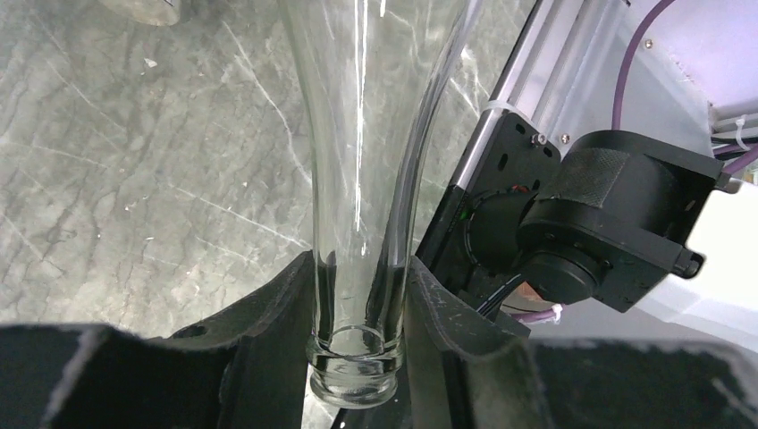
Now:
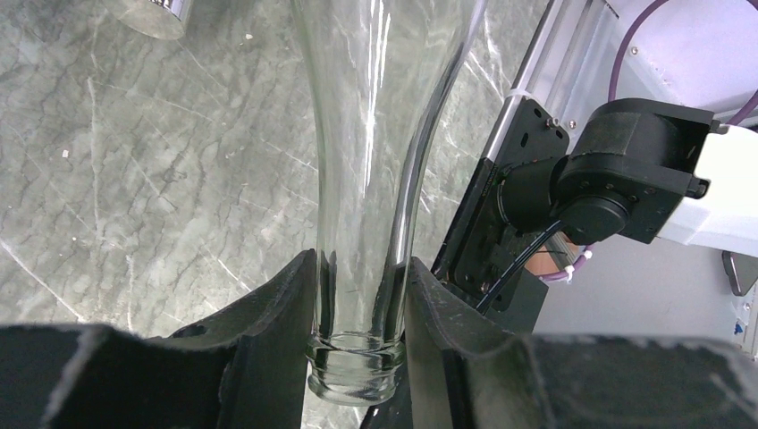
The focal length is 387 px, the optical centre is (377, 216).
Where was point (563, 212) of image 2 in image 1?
[523, 266]
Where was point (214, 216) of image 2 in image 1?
[111, 278]
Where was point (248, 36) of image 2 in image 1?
[152, 63]
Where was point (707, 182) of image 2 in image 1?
[701, 259]
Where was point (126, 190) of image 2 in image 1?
[1, 256]
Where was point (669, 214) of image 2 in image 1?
[649, 290]
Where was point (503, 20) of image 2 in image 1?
[480, 18]
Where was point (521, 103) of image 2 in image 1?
[501, 118]
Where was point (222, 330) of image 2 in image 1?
on the gripper
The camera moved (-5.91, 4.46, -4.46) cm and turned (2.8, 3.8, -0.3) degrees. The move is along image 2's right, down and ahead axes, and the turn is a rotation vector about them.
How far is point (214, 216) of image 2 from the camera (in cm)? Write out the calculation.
Match in image 1: (111, 278)
Lens distortion: small
Corrected for the turn = (111, 278) rotated by (-2.8, -3.8, 0.3) degrees = (68, 300)
Shift in x = 68 - 214 = -146 px
Pixels from centre = 68 - 377 = -309 px
Depth = (focal length · move right - pixels from centre · move ahead) / shift = (387 · (-5.91) - (-309) · (-4.46)) / (-146) = (-2287.17 - 1378.14) / (-146) = -3665.31 / (-146) = 25.1 cm
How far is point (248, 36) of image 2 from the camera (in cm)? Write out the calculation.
Match in image 1: (152, 63)
Lens distortion: small
Corrected for the turn = (152, 63) rotated by (-2.8, -3.8, 0.3) degrees = (122, 77)
Shift in x = 122 - 248 = -126 px
Pixels from centre = 122 - 377 = -255 px
Depth = (focal length · move right - pixels from centre · move ahead) / shift = (387 · (-5.91) - (-255) · (-4.46)) / (-126) = (-2287.17 - 1137.3) / (-126) = -3424.47 / (-126) = 27.2 cm
